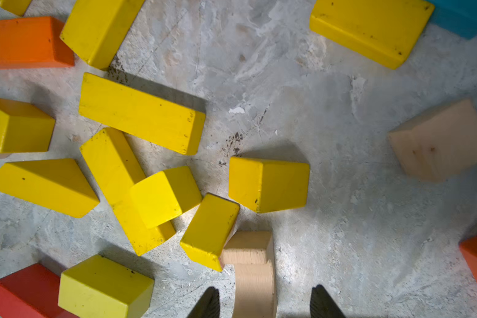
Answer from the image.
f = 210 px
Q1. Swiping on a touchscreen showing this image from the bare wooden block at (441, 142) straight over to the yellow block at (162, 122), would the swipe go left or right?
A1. Left.

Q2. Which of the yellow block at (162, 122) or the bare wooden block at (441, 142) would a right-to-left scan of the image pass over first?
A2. The bare wooden block.

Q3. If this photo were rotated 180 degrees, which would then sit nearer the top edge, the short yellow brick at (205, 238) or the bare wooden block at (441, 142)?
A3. The short yellow brick.

